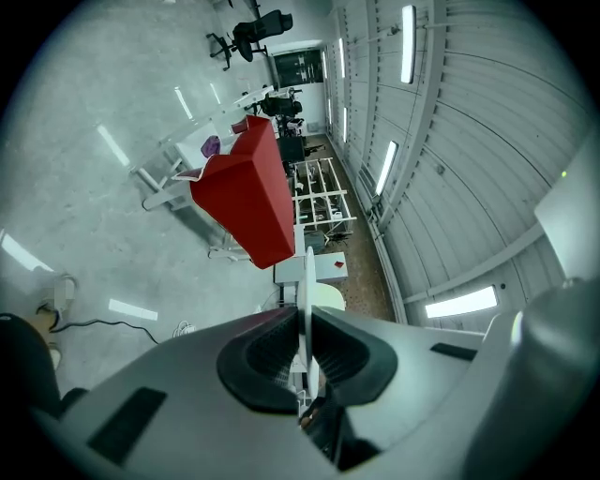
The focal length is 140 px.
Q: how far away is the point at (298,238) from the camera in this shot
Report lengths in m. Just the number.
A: 1.50
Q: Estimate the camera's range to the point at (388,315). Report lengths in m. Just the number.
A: 2.58
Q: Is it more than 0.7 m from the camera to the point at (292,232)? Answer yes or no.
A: yes
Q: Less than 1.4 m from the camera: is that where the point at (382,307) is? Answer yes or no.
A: no
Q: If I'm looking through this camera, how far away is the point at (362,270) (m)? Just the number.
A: 3.13
